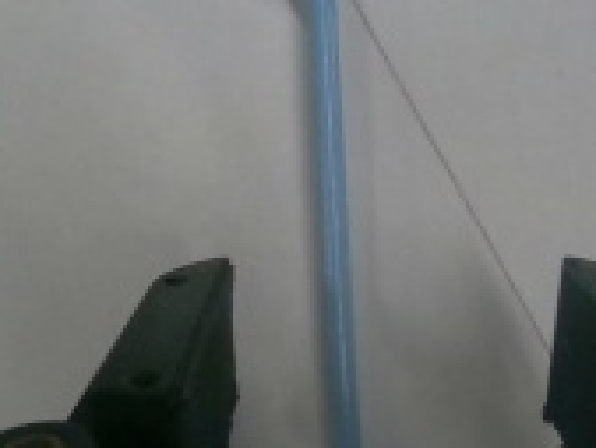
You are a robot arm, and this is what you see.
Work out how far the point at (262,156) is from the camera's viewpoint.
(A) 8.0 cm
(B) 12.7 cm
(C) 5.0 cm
B
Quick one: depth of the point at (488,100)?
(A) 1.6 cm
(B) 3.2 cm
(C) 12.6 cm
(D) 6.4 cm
C
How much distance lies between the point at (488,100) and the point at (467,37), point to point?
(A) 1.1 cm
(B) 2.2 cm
A
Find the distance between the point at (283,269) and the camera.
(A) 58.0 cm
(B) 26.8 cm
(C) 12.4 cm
C
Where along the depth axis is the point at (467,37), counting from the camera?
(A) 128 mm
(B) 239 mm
A
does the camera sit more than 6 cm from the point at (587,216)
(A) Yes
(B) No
A
